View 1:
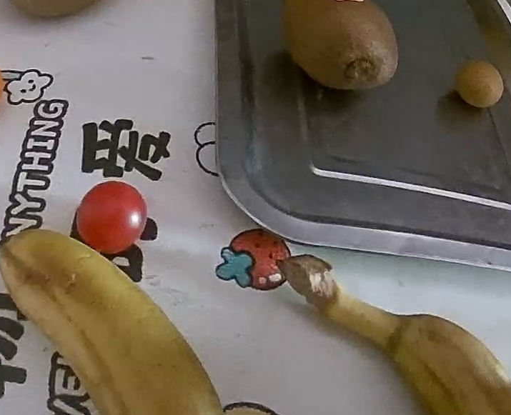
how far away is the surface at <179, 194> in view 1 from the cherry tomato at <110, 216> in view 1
approx. 3.9 centimetres

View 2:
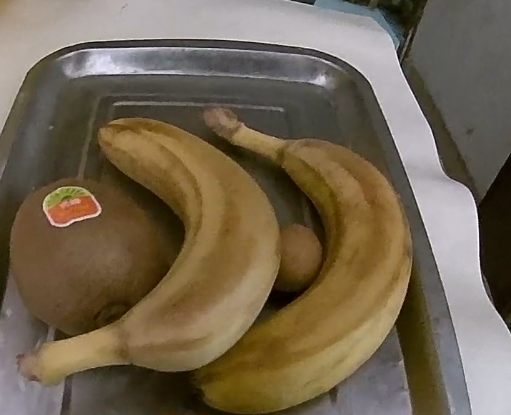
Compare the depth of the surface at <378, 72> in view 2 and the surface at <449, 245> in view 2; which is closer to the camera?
the surface at <449, 245> in view 2

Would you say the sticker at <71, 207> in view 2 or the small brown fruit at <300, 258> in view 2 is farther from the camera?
the small brown fruit

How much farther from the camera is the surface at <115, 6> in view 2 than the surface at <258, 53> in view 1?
12.2 centimetres

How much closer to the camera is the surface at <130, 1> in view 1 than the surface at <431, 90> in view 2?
120.4 centimetres

